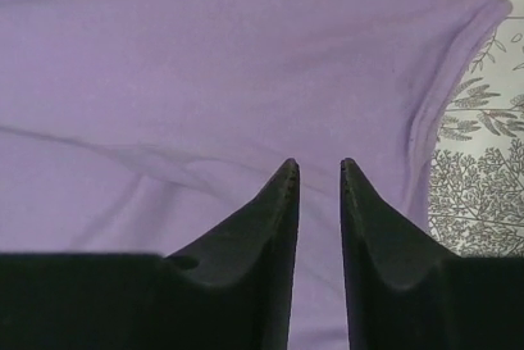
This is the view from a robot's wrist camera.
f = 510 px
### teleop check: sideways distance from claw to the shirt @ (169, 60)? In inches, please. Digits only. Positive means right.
-3.5

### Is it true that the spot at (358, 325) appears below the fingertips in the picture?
yes

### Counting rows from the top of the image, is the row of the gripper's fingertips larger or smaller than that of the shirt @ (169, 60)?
larger

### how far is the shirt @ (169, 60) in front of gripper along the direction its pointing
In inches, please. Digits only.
5.0

